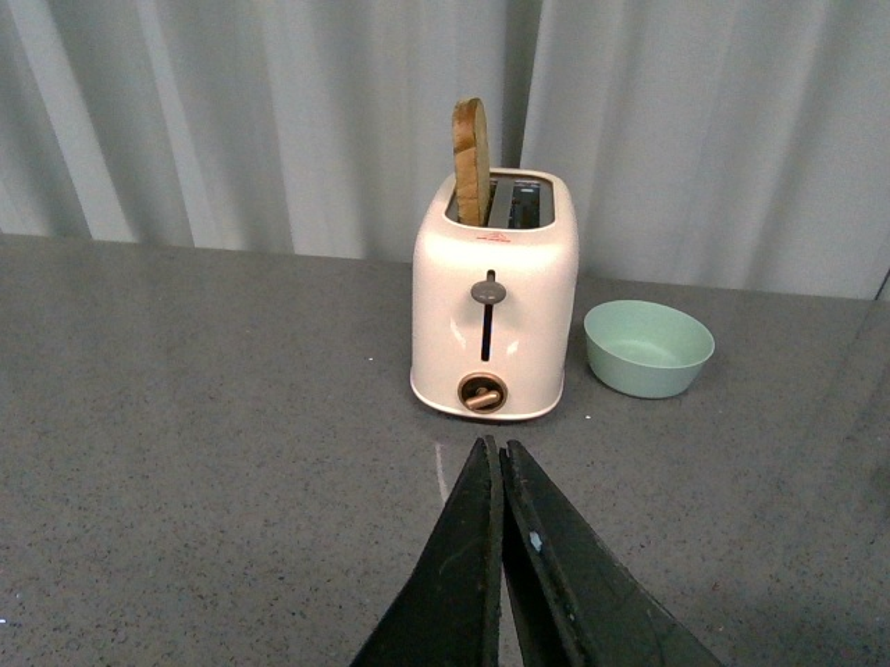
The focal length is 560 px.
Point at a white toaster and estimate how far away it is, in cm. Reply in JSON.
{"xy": [492, 299], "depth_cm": 36.8}
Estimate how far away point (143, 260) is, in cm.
76.6
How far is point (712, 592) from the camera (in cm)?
34.3
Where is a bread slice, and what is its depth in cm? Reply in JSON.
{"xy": [467, 118], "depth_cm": 43.1}
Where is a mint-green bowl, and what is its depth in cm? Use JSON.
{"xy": [647, 348], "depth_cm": 57.8}
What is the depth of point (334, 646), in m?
0.31
